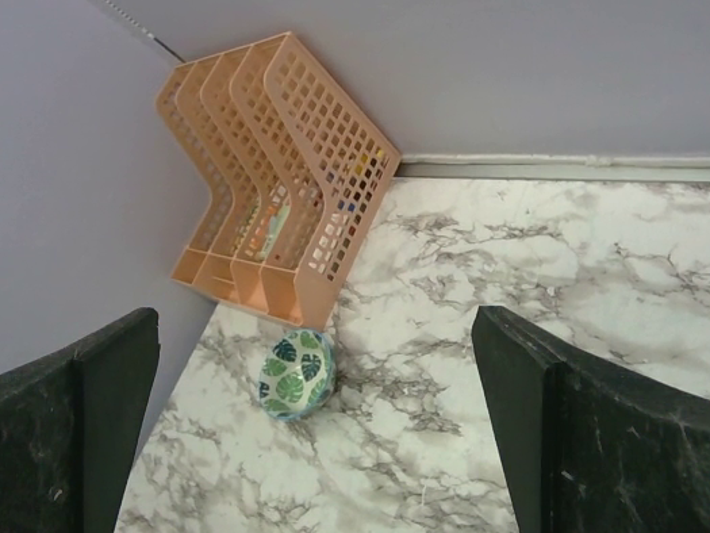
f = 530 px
- If I'm looking through this camera, how far away is the spot at (x=574, y=22)?
- 486 mm
- Could you work out the distance between the spot at (x=414, y=88) and the spot at (x=557, y=495)?
- 650 mm
- farther from camera: the spot at (x=326, y=460) or the spot at (x=164, y=161)?
- The spot at (x=164, y=161)
- How long would a straight line from the spot at (x=616, y=48) to the spot at (x=164, y=161) be?
- 714 mm
- Along the viewing direction, how far away is the spot at (x=557, y=495)?
- 99 mm
- Distance from camera to the spot at (x=616, y=48): does it exceed 300 mm? True or false?
- True
- How far is the spot at (x=326, y=460) located from the spot at (x=574, y=22)?
- 555 mm
- What's the z-distance of the spot at (x=414, y=88) from the camera?
- 687 mm
